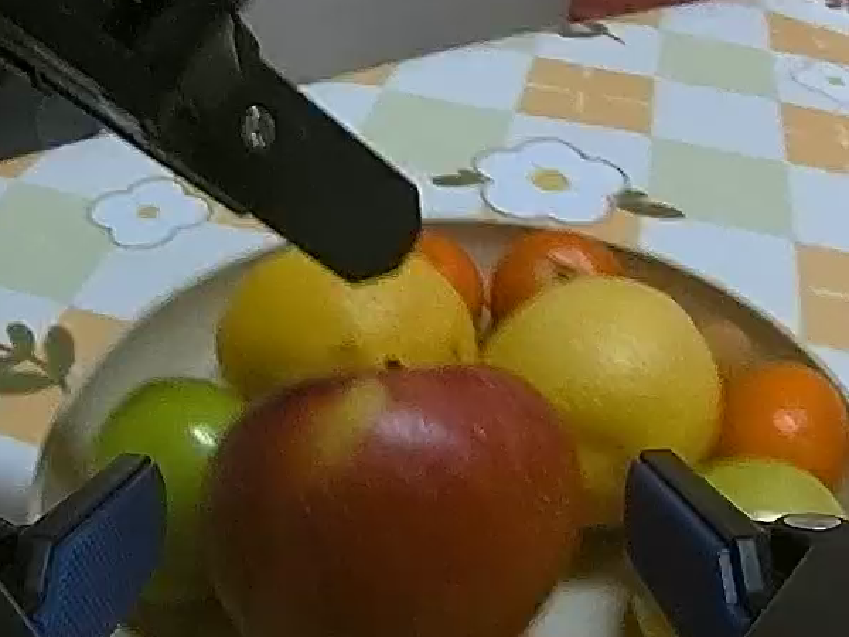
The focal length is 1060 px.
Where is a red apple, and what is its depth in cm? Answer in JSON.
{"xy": [392, 520], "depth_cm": 13.4}
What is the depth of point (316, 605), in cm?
13.6
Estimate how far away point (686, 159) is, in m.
0.40
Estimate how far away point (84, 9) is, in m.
0.10
